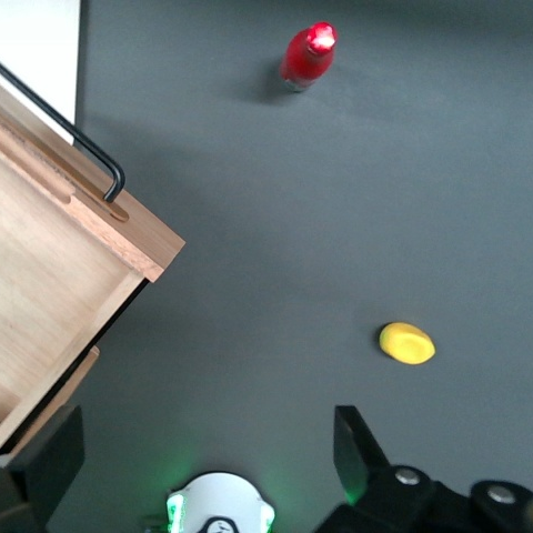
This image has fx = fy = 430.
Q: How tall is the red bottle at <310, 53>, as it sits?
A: 17.4 cm
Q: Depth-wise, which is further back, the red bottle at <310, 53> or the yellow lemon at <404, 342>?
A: The yellow lemon
